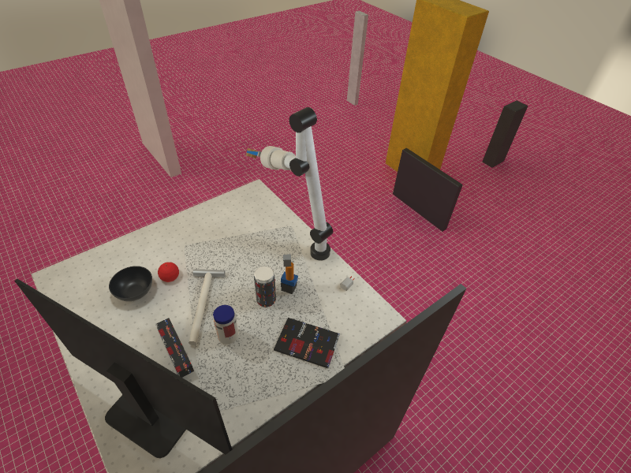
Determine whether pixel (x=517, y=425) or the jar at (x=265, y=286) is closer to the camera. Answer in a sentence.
That's the jar at (x=265, y=286).
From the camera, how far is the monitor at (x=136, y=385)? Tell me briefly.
1.00 meters or so.
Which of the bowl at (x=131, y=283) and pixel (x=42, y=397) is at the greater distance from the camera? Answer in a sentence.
It's pixel (x=42, y=397).
